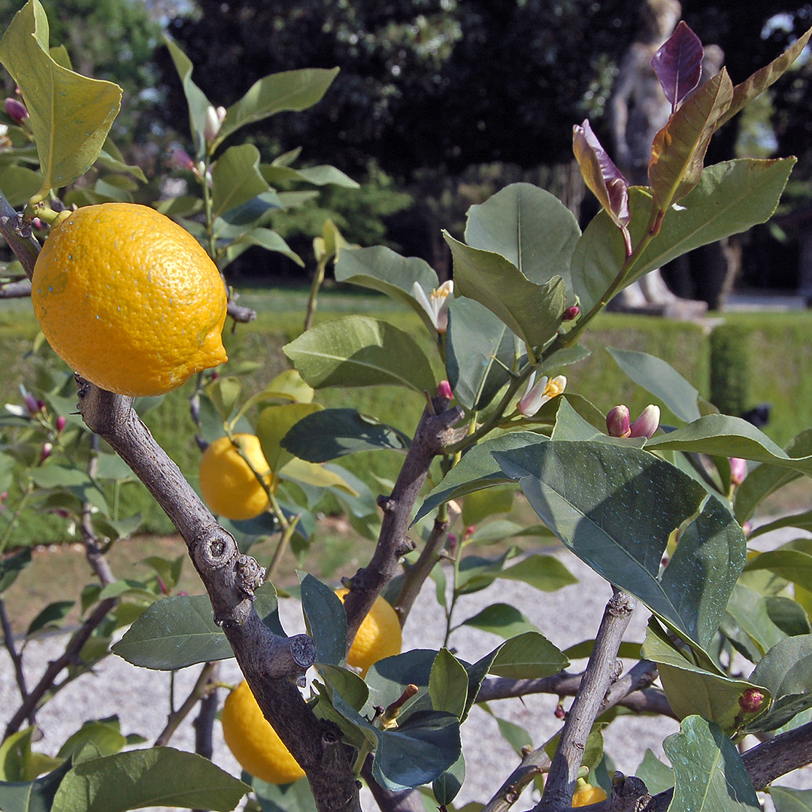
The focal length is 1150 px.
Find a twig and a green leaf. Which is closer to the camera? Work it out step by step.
Twig: pixel (401, 510), depth ≈ 54.5 cm
Green leaf: pixel (635, 526), depth ≈ 41.9 cm
Comparison: 41.9 < 54.5
Closer: green leaf
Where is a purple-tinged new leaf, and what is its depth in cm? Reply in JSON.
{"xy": [603, 178], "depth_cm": 46.9}
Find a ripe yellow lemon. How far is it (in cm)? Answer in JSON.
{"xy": [128, 298], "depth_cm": 40.6}
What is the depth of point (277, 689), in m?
0.437
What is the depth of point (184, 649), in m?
0.501
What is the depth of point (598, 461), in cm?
41.3
